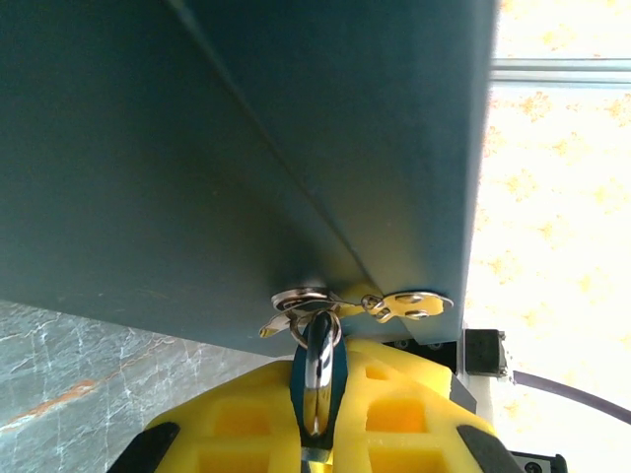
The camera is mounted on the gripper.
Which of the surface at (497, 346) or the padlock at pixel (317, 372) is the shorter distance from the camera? The padlock at pixel (317, 372) is in front.
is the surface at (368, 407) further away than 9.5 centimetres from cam No
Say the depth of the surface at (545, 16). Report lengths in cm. Around 56.4 centimetres.
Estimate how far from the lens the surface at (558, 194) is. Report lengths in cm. Estimated at 62.0 centimetres.
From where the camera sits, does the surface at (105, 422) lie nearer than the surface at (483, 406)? Yes
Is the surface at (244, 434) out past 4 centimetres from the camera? Yes
